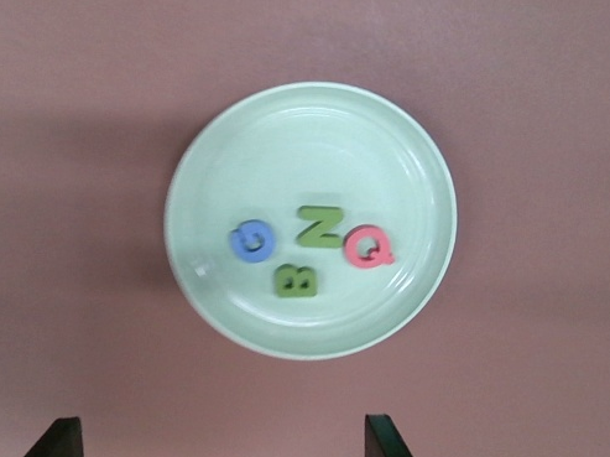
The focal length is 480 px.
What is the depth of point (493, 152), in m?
0.33
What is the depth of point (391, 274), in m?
0.35
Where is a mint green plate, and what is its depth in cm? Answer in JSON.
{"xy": [297, 145], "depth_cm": 33.0}
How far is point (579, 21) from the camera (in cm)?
30.0
